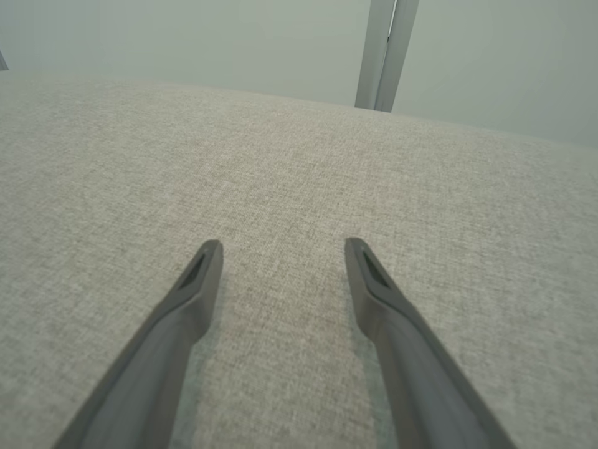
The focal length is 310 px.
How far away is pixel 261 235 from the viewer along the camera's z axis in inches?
5.06

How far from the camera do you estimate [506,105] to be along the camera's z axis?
0.529 m

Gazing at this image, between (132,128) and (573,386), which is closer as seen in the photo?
(573,386)

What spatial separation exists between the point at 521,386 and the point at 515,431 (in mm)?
14

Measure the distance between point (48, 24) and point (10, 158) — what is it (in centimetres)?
78.4

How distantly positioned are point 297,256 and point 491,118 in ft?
1.876

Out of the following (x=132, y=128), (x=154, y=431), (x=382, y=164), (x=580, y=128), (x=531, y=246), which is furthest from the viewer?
(x=580, y=128)

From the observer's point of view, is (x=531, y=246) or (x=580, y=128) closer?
(x=531, y=246)

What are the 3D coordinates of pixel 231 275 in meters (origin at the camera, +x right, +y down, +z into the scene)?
(-0.025, 0.019, 0.113)

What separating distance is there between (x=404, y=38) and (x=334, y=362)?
0.564 meters

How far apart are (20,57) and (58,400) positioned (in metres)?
1.085

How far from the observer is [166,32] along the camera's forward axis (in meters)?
0.601

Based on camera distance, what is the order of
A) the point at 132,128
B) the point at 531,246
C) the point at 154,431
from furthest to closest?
the point at 132,128 > the point at 531,246 > the point at 154,431

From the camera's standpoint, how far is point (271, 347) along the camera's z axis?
94 millimetres

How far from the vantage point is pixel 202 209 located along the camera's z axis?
139 millimetres

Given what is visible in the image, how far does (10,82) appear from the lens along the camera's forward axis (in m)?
0.288

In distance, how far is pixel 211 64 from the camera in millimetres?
617

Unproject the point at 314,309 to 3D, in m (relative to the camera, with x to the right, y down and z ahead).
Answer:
(0.005, 0.029, 0.105)

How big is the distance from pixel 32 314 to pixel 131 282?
0.110 ft

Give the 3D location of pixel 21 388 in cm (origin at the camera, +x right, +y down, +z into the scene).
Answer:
(-8.1, 4.8, 8.0)

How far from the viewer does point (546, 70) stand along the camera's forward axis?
48.1cm

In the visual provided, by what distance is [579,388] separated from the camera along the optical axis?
0.300 feet
